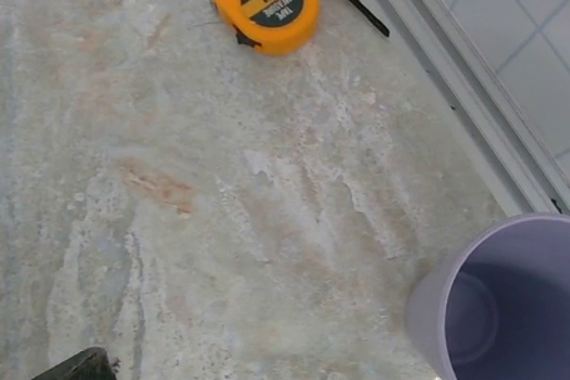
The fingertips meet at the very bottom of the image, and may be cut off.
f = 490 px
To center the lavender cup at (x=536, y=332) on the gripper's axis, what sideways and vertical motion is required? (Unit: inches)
right by 4 in and down by 4 in

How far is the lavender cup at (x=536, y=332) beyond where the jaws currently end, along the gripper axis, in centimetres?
13 cm

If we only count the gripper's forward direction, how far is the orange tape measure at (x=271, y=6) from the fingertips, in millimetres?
266 mm

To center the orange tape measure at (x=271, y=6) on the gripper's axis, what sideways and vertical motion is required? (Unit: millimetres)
left by 50 mm and up by 44 mm

